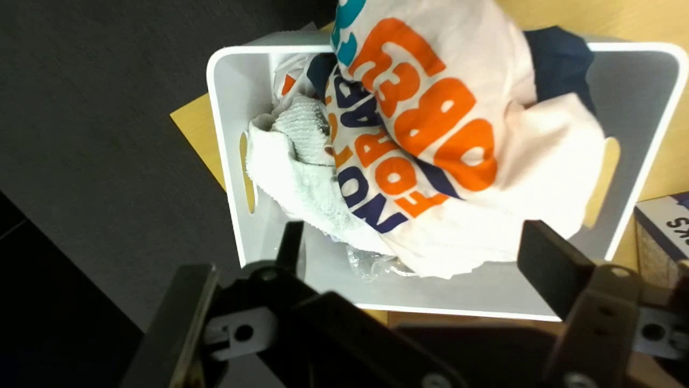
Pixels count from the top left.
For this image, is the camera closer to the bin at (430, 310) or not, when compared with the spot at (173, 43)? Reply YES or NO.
YES
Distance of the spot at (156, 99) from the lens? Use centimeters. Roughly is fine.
136cm
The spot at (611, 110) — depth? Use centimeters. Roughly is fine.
38cm
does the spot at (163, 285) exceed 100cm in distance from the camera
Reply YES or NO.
YES
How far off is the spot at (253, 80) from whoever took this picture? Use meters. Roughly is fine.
0.44m
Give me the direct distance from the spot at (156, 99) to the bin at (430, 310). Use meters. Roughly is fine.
1.27m
